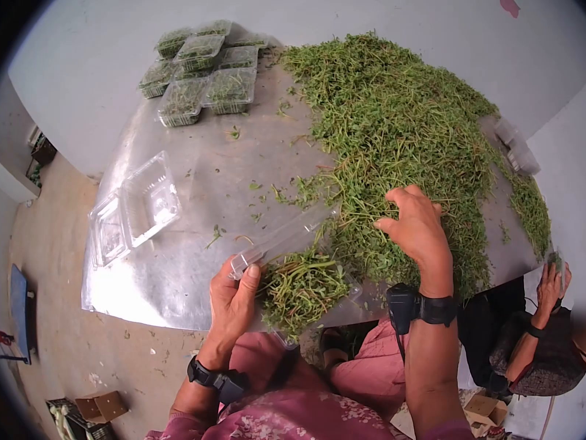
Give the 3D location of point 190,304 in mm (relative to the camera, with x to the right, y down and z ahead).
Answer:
(-167, 131, 315)

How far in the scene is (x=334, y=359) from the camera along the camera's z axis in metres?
0.569

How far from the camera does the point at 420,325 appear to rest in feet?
0.790

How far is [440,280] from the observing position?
0.216 metres

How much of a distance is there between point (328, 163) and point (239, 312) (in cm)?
31.1

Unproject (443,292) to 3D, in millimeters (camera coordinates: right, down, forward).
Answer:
(179, 87, 215)

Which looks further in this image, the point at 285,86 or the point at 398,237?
the point at 285,86

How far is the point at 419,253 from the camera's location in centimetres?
23.3

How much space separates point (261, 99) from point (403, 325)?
0.529 meters

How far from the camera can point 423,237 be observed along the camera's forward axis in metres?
0.234

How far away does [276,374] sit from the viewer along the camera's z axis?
35.9 cm

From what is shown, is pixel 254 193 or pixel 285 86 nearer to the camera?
pixel 254 193

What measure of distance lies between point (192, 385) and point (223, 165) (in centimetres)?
38.2

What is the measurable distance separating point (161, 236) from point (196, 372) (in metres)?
0.229

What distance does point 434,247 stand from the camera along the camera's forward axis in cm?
22.5

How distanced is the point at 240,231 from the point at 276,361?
0.892 ft

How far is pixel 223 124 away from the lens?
0.441 metres

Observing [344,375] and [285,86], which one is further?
[285,86]

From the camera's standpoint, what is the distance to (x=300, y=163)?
1.375ft

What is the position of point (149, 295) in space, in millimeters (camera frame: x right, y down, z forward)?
(-245, 123, 309)

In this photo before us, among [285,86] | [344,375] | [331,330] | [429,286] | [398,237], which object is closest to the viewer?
[429,286]

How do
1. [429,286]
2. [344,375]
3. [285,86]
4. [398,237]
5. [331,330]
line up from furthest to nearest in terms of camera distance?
[331,330]
[285,86]
[344,375]
[398,237]
[429,286]

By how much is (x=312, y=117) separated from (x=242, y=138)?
0.163 metres
